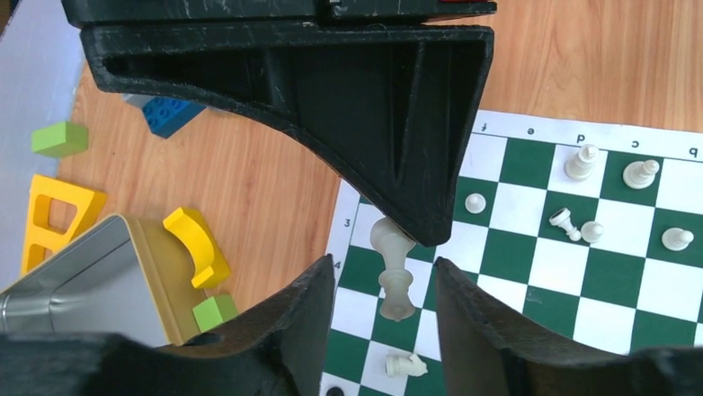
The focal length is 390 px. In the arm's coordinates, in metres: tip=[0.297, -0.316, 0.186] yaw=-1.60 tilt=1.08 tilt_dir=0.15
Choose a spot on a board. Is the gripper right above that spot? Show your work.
Board: at (628, 296)
Going straight down, the gripper lands at: (384, 265)
Error right in the picture ≈ 0.125 m
Error up in the picture ≈ -0.015 m
Picture right, in the arm's axes = (cos(yaw), sin(yaw)) = (cos(-1.60), sin(-1.60)) = (-0.029, -1.000)
Picture up, in the arm's axes = (-sin(yaw), cos(yaw)) = (1.000, -0.029)
Move = error right × picture right + error up × picture up = 0.125 × (-0.029, -1.000) + (-0.015) × (1.000, -0.029) = (-0.019, -0.125) m
New position = tip + move = (0.297, -0.316) + (-0.019, -0.125) = (0.278, -0.441) m
Distance to move = √((-0.019)² + (-0.125)²) = 0.126 m
Lined up (within 0.02 m)? 0.126 ≥ 0.02, so no
